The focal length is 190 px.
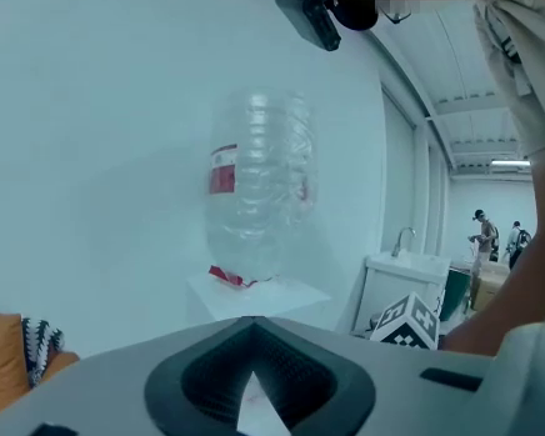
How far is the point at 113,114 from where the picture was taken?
0.35 m

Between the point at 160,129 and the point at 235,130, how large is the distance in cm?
22.7

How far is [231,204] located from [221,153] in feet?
0.39

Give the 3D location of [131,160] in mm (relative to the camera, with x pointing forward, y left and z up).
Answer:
(390, 353, 150)

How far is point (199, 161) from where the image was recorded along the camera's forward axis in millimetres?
492

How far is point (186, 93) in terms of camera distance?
45.2 centimetres

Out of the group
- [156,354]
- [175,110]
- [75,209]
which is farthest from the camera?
[175,110]

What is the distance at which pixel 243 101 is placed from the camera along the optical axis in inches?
14.78

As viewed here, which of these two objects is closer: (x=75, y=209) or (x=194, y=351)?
(x=194, y=351)

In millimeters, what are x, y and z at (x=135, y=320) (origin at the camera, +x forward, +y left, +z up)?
(414, 385, -297)

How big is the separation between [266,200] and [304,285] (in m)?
0.27

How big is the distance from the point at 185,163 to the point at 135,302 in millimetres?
420

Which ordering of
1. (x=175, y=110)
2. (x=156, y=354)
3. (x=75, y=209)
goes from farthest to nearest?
1. (x=175, y=110)
2. (x=75, y=209)
3. (x=156, y=354)

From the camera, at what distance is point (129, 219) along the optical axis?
399 millimetres

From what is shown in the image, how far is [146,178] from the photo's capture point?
417 millimetres

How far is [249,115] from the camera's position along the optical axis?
14.75 inches

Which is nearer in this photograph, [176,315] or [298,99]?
[298,99]

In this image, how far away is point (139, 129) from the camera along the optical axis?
0.39 meters

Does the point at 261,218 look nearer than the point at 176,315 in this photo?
Yes

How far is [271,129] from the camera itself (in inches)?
15.07

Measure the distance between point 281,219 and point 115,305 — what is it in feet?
1.65

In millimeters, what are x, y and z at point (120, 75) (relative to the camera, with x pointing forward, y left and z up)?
(336, 393, 390)

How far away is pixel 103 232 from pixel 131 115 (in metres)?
0.32
